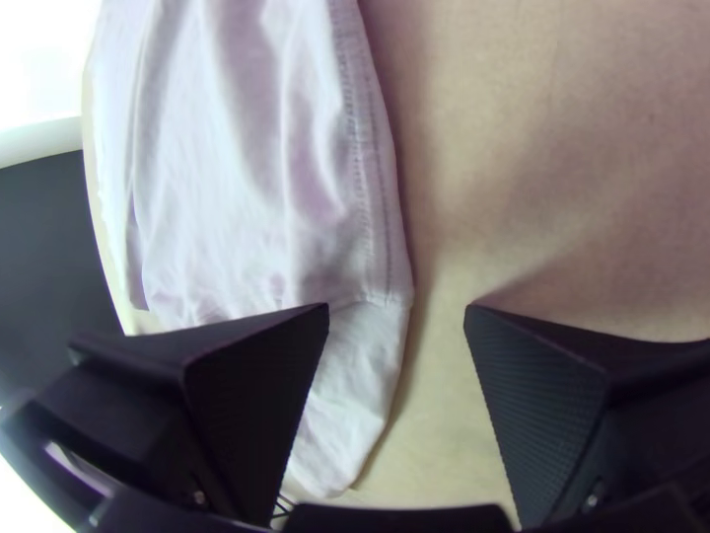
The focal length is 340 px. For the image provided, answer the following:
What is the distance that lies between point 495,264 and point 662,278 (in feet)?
0.181

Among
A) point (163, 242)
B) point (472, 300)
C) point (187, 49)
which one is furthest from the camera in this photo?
point (163, 242)

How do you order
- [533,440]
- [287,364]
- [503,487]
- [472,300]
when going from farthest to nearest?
1. [503,487]
2. [472,300]
3. [287,364]
4. [533,440]

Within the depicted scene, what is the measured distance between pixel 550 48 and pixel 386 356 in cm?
12.8

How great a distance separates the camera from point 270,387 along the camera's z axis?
0.245 ft

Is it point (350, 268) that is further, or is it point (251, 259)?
point (251, 259)

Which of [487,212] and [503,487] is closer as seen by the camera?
[487,212]

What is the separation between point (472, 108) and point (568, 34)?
0.038m

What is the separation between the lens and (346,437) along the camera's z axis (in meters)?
0.188

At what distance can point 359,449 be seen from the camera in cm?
18.4

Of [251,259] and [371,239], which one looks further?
[251,259]

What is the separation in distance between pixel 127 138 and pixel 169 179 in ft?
0.393

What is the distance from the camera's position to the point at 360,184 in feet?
0.346

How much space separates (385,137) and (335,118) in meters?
0.017

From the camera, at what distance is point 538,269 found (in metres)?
0.093

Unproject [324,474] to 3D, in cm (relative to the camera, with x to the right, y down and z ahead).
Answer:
(-2.8, 16.0, 22.4)

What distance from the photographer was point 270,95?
0.125m

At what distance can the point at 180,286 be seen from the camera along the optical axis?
0.226 metres

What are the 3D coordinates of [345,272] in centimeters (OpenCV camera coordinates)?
(-0.3, 0.2, 12.0)

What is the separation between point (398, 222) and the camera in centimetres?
11.2

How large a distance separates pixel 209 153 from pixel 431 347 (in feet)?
0.475

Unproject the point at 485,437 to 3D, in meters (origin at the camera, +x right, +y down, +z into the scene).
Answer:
(0.054, 0.077, 0.128)

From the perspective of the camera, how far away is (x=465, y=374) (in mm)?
122
